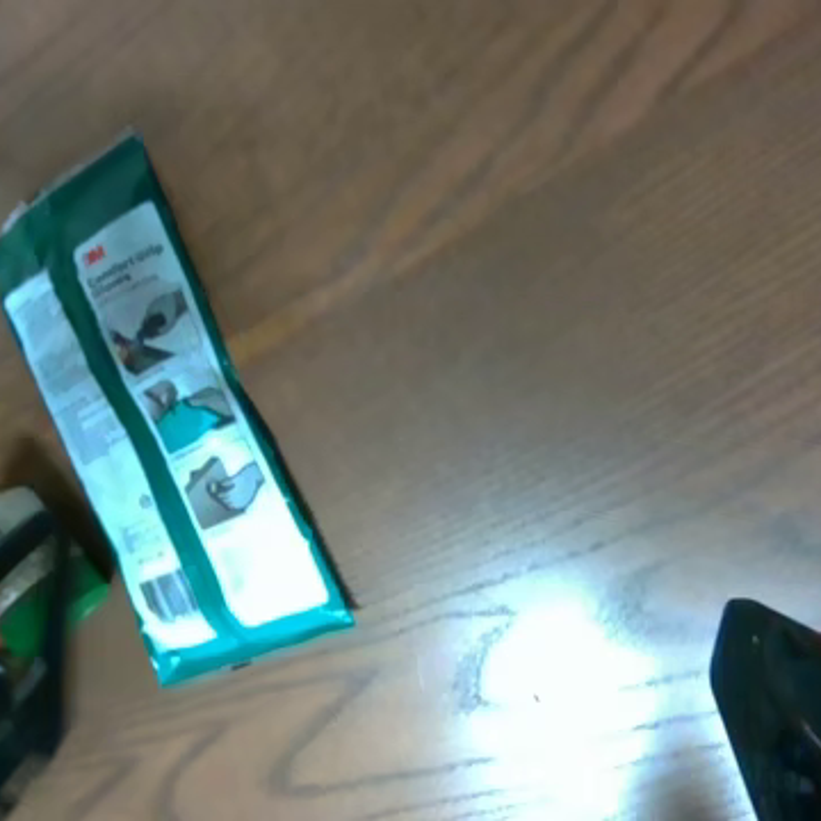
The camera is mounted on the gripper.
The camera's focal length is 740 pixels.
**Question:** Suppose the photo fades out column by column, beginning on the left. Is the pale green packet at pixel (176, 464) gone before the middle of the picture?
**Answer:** Yes

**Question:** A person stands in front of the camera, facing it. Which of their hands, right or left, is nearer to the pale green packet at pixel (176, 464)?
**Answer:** Right

